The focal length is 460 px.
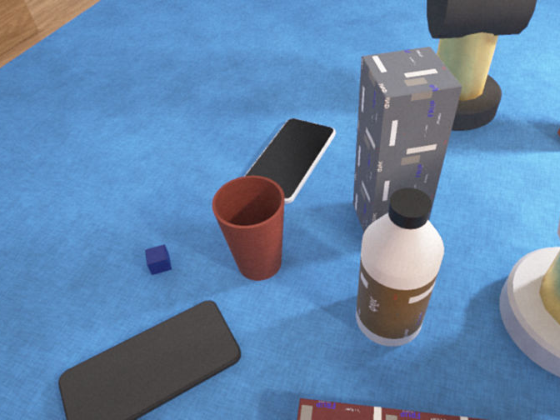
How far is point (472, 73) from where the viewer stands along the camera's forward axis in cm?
59.2

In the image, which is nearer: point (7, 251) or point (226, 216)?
point (226, 216)

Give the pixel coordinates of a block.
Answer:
(157, 259)

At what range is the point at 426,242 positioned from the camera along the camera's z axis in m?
0.340

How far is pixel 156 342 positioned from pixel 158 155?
0.952 ft

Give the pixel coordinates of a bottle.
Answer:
(398, 269)

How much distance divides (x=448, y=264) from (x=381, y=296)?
0.488ft

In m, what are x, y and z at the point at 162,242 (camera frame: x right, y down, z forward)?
(-0.136, 0.038, 0.538)

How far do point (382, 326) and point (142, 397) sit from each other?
0.221 metres

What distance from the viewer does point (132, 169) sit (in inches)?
24.79

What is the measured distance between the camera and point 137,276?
508 mm

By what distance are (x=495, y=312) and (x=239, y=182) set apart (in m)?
0.283

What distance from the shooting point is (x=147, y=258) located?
496 mm

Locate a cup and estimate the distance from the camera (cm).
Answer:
(247, 210), 48.3 cm

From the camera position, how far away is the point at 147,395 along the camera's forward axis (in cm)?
40.9

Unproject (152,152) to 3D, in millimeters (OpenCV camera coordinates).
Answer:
(-179, -80, 651)

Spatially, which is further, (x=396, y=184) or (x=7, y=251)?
(x=7, y=251)

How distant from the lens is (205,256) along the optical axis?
519 mm

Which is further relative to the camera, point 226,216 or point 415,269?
point 226,216

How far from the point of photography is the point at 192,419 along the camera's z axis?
1.311ft
